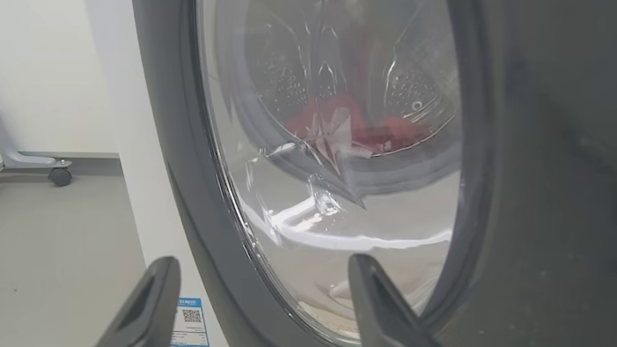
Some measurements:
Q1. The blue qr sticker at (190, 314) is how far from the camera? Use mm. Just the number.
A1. 553

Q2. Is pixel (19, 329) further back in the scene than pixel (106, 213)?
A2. no

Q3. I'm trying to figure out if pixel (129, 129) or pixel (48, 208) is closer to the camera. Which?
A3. pixel (129, 129)

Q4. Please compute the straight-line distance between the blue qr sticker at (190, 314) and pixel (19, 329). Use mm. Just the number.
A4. 335

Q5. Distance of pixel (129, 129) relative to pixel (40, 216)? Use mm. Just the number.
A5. 672

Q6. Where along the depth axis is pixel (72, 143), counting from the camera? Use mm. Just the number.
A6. 1035

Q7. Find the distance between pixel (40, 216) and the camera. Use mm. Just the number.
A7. 927

